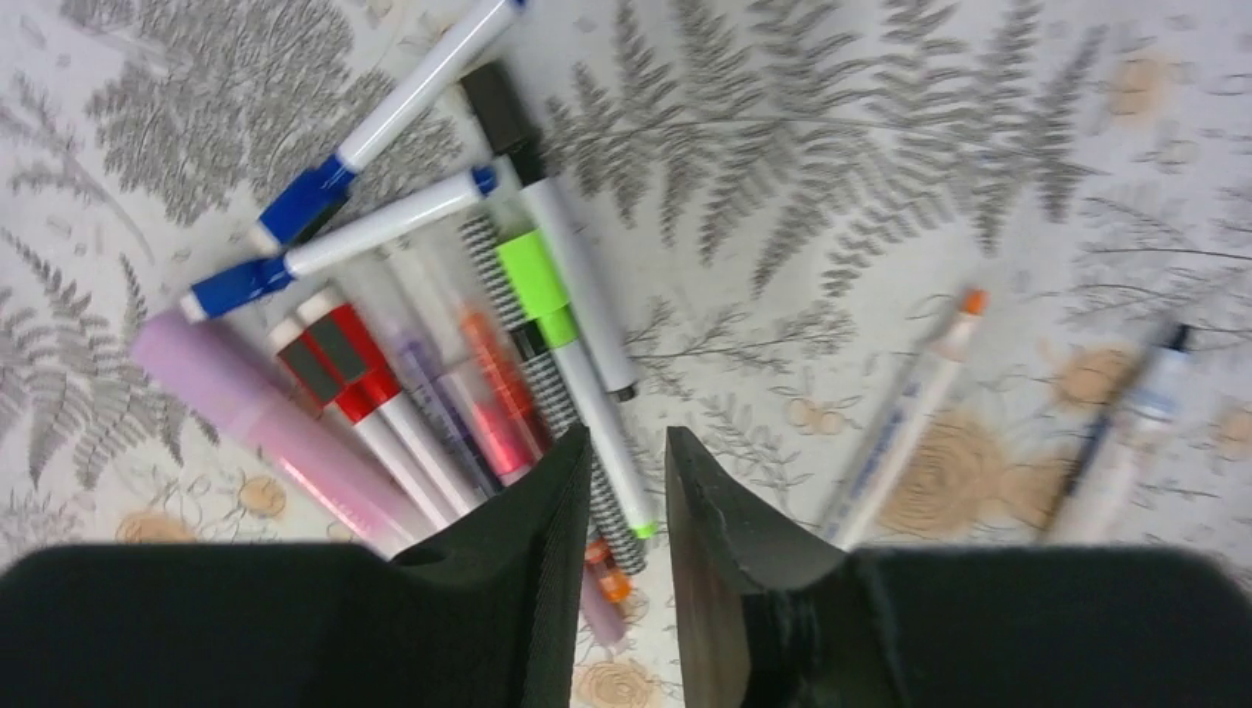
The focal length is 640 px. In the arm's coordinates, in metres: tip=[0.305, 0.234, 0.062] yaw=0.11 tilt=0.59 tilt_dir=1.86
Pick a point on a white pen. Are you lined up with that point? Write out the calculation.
White pen: pixel (941, 360)
Going straight down, the gripper lands at: (651, 366)
Error right in the image ≈ 0.088 m
Error up in the image ≈ 0.004 m
Image right, in the arm's axes = (cos(yaw), sin(yaw)) = (cos(0.11), sin(0.11)) = (0.994, 0.110)
Image up, in the arm's axes = (-sin(yaw), cos(yaw)) = (-0.110, 0.994)
Move = error right · image right + error up · image up = 0.088 · (0.994, 0.110) + 0.004 · (-0.110, 0.994) = (0.087, 0.014) m
Goal = tip + move = (0.305, 0.234) + (0.087, 0.014) = (0.392, 0.248) m
Length of the move = √(0.087² + 0.014²) = 0.088 m
Lined up (within 0.02 m)? 0.088 ≥ 0.02, so no
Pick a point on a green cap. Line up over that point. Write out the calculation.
Green cap: pixel (523, 254)
Going straight down, the gripper lands at: (651, 366)
Error right in the image ≈ -0.036 m
Error up in the image ≈ 0.036 m
Image right, in the arm's axes = (cos(yaw), sin(yaw)) = (cos(0.11), sin(0.11)) = (0.994, 0.110)
Image up, in the arm's axes = (-sin(yaw), cos(yaw)) = (-0.110, 0.994)
Move = error right · image right + error up · image up = -0.036 · (0.994, 0.110) + 0.036 · (-0.110, 0.994) = (-0.040, 0.032) m
Goal = tip + move = (0.305, 0.234) + (-0.040, 0.032) = (0.265, 0.266) m
Length of the move = √((-0.040)² + 0.032²) = 0.051 m
Lined up to begin with (within 0.02 m)? 0.051 ≥ 0.02, so no
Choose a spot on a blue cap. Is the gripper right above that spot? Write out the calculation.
Blue cap: pixel (254, 279)
Going straight down, the gripper lands at: (651, 366)
Error right in the image ≈ -0.123 m
Error up in the image ≈ 0.029 m
Image right, in the arm's axes = (cos(yaw), sin(yaw)) = (cos(0.11), sin(0.11)) = (0.994, 0.110)
Image up, in the arm's axes = (-sin(yaw), cos(yaw)) = (-0.110, 0.994)
Move = error right · image right + error up · image up = -0.123 · (0.994, 0.110) + 0.029 · (-0.110, 0.994) = (-0.125, 0.015) m
Goal = tip + move = (0.305, 0.234) + (-0.125, 0.015) = (0.180, 0.249) m
Length of the move = √((-0.125)² + 0.015²) = 0.126 m
Lined up (within 0.02 m)? 0.126 ≥ 0.02, so no
